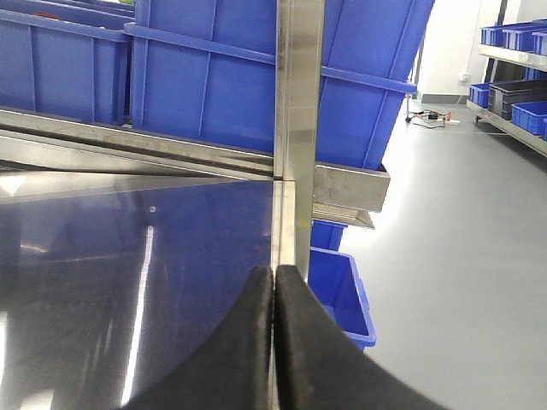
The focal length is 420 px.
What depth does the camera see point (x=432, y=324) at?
153 cm from the camera.

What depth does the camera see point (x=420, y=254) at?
198 cm from the camera.

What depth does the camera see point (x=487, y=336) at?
147 cm from the camera.

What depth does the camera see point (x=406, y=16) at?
66 cm from the camera.

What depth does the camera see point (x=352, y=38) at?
67 cm from the camera.

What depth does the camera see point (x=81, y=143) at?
71 cm from the camera.

